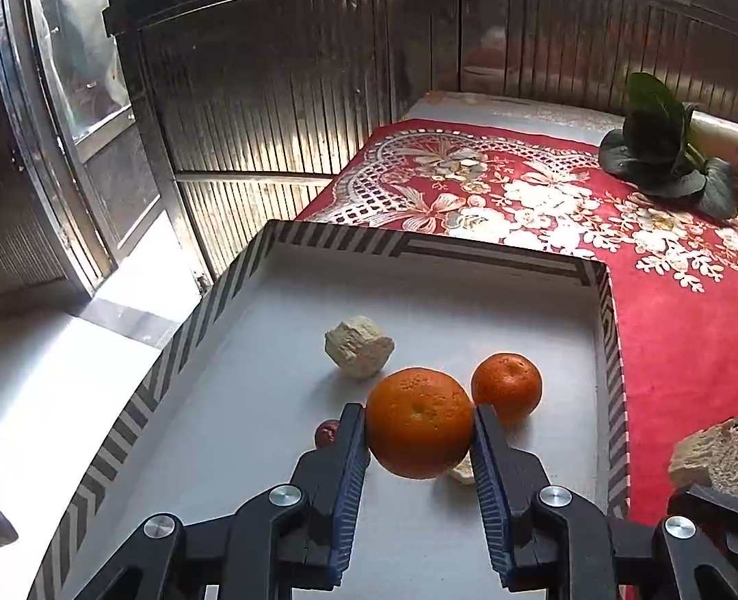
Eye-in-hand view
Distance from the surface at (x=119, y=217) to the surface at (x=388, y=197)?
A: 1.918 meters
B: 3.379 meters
A: 1.918 meters
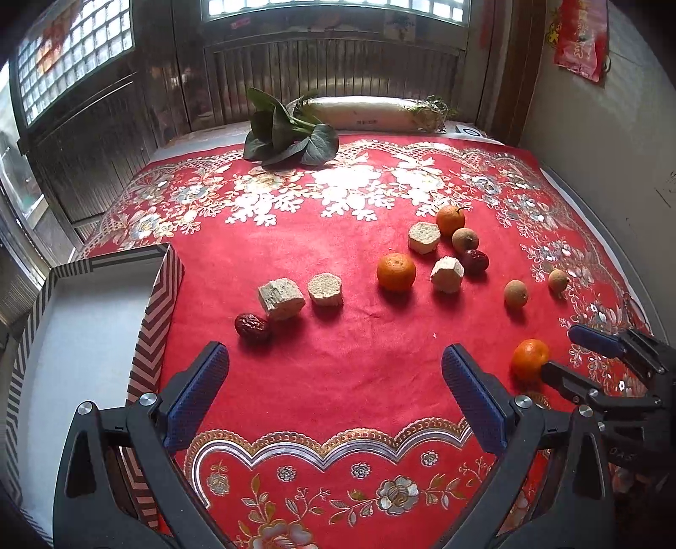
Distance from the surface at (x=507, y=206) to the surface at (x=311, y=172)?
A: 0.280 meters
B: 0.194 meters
A: 0.280 meters
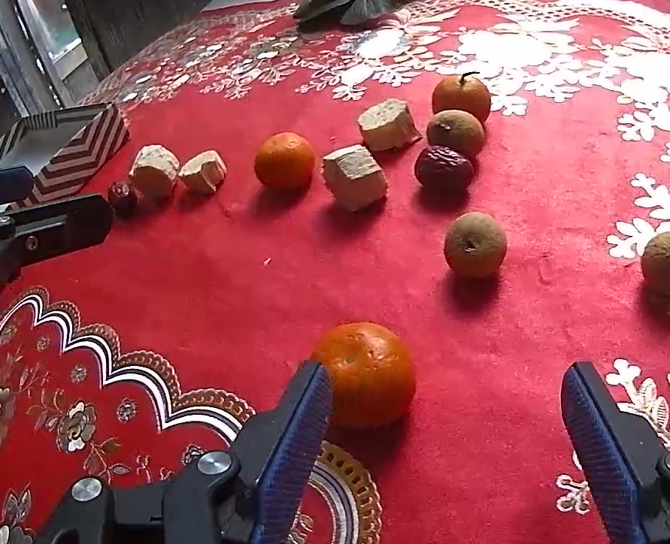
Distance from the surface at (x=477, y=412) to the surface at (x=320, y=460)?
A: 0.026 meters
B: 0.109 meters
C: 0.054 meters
C: 0.054 meters
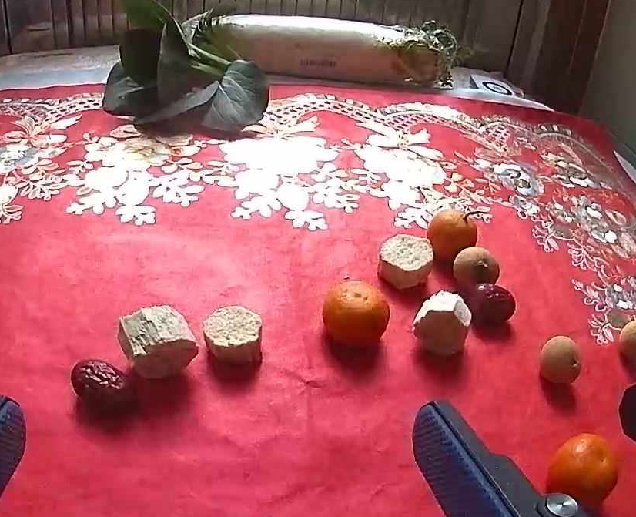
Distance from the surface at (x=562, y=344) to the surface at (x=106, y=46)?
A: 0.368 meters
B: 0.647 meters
B: 0.647 meters
